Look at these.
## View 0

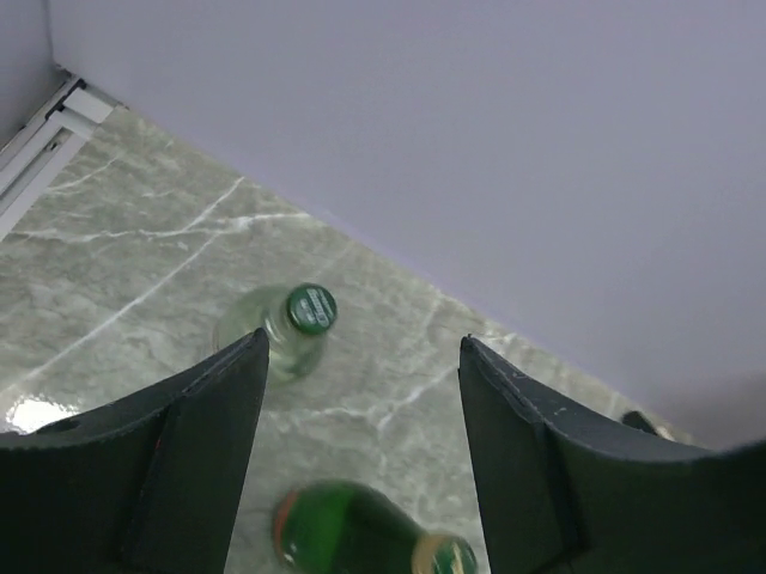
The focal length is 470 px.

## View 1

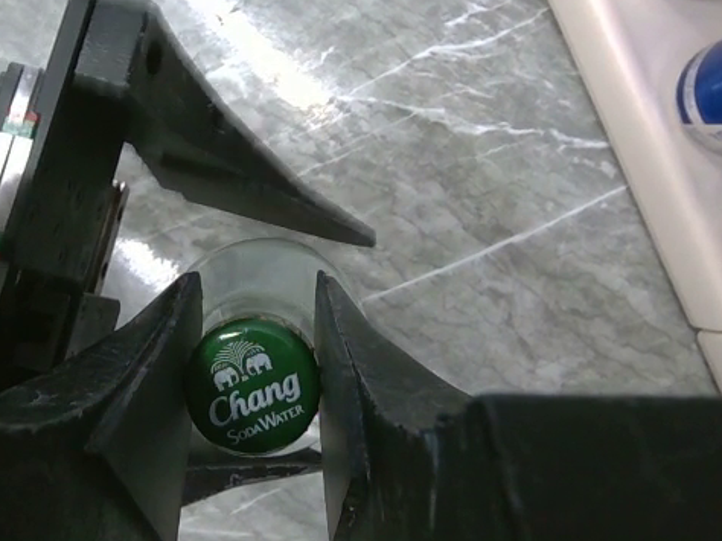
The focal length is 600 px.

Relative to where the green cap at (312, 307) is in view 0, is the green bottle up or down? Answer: down
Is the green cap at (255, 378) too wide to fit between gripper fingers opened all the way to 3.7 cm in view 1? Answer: no
